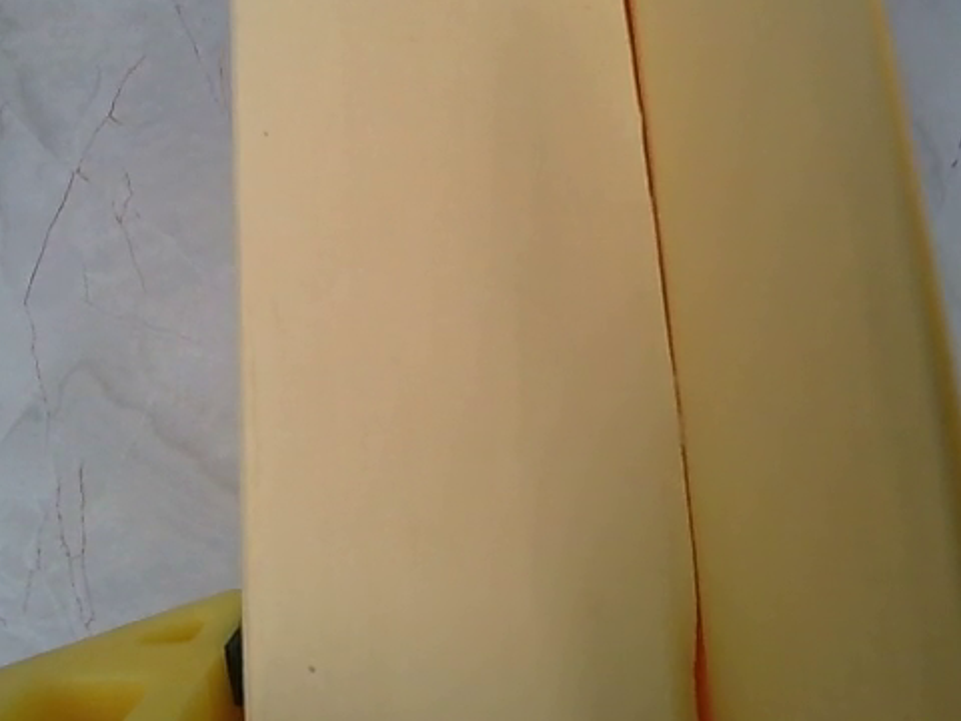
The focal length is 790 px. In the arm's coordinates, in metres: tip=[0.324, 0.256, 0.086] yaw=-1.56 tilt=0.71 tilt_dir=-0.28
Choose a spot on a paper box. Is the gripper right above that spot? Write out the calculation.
Paper box: at (485, 353)
Where the gripper would land: (467, 631)
Offset right in the image ≈ -0.004 m
Offset up in the image ≈ 0.029 m
Image right, in the arm's axes = (cos(yaw), sin(yaw)) = (cos(-1.56), sin(-1.56)) = (0.011, -1.000)
Image up, in the arm's axes = (-sin(yaw), cos(yaw)) = (1.000, 0.011)
Move = offset right × image right + offset up × image up = -0.004 × (0.011, -1.000) + 0.029 × (1.000, 0.011) = (0.029, 0.004) m
Target = tip + move = (0.324, 0.256) + (0.029, 0.004) = (0.353, 0.260) m
Length of the move = √(0.029² + 0.004²) = 0.029 m
Lined up (within 0.02 m)? 0.029 ≥ 0.02, so no
